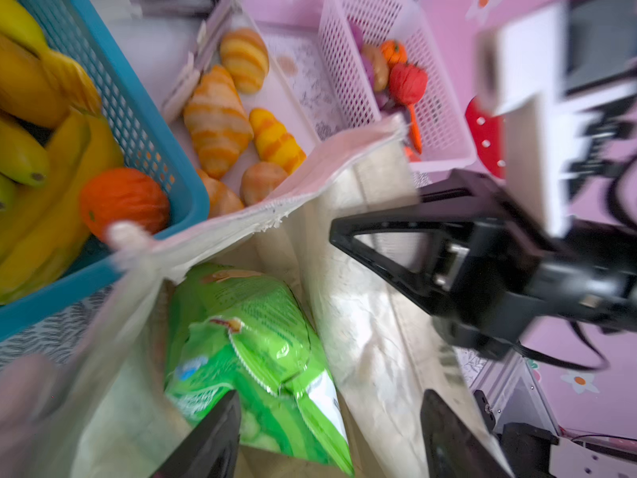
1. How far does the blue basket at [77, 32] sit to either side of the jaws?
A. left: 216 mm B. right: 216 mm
A
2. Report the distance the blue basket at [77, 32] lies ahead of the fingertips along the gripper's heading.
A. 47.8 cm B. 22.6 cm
B
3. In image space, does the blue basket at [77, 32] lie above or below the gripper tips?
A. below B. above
B
